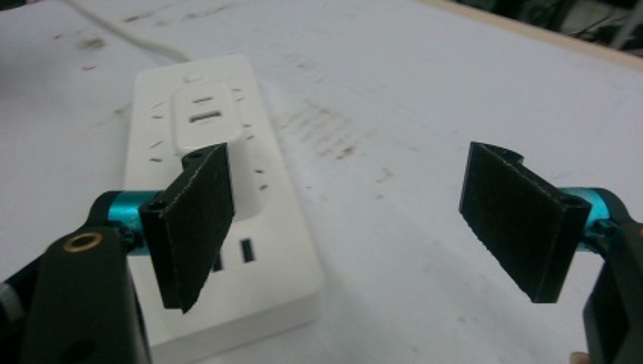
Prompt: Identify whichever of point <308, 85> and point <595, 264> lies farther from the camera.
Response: point <308, 85>

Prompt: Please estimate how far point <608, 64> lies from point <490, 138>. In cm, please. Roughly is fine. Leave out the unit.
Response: 18

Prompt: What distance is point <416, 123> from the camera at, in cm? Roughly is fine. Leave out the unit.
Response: 25

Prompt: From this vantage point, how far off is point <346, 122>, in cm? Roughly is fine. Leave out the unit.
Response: 25

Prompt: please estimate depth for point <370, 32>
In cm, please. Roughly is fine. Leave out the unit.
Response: 36

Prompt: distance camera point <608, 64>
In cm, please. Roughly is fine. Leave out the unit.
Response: 30

